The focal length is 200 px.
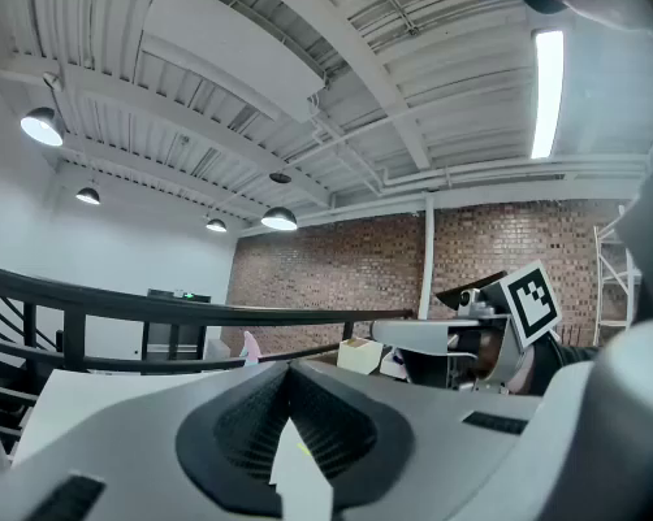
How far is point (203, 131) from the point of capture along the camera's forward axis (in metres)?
2.311

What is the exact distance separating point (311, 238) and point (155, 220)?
17.450 feet

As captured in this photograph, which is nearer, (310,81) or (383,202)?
(310,81)

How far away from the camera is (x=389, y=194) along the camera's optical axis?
3516 millimetres

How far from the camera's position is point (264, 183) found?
4.656m

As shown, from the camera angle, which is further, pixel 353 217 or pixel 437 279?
pixel 353 217

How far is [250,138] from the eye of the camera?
2955 mm

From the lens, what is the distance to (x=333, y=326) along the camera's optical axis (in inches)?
158.37

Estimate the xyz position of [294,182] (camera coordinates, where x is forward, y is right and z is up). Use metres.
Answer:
(3.808, -0.617, 1.600)

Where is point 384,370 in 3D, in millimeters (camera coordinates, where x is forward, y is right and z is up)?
(1070, 357, -645)

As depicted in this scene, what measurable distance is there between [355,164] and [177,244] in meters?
6.293

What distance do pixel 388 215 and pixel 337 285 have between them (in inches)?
70.09

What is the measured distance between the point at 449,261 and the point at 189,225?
7.618 meters

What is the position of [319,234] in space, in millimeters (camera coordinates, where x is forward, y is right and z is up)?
(4877, -171, 650)

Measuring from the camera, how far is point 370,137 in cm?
284.5

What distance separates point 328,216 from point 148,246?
588.4cm

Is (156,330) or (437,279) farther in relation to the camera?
(156,330)

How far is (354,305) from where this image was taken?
12.725 feet

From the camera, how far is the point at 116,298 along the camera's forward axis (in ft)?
1.478

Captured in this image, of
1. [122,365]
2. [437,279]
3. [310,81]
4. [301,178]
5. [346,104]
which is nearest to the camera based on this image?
[122,365]

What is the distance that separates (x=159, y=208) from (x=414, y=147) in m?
7.267

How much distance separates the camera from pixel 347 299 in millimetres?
4002

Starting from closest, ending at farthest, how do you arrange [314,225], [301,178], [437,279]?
[437,279] → [301,178] → [314,225]
